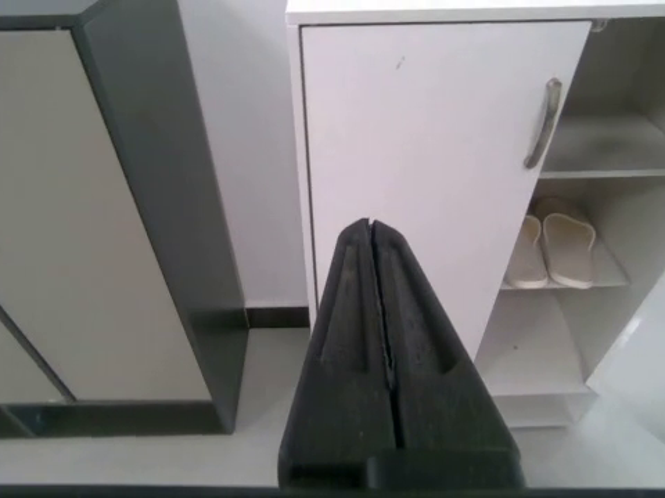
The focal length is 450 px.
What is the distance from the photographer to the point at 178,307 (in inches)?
26.58

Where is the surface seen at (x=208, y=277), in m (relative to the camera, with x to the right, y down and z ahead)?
(-0.222, 0.051, 0.819)

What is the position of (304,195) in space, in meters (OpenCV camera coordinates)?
(-0.034, -0.061, 0.532)

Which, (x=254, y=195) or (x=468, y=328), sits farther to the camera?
(x=254, y=195)

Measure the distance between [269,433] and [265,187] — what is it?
53.3 centimetres

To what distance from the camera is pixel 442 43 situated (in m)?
0.422

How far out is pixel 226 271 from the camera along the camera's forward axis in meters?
0.951

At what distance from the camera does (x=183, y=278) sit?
2.251 ft

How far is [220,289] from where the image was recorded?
910 millimetres

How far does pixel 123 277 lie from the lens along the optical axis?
2.056 ft

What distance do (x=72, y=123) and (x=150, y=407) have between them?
2.316ft

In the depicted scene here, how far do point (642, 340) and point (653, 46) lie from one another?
47.6 centimetres

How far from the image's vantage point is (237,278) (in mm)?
1057

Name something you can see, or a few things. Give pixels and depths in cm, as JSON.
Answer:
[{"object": "shelf", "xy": [586, 284], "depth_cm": 76.9}, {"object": "pale slippers", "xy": [556, 253], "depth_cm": 81.4}]

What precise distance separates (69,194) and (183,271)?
201 millimetres

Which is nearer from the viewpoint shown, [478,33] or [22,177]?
[478,33]

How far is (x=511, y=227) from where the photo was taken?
0.586 m

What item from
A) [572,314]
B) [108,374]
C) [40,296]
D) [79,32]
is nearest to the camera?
[79,32]
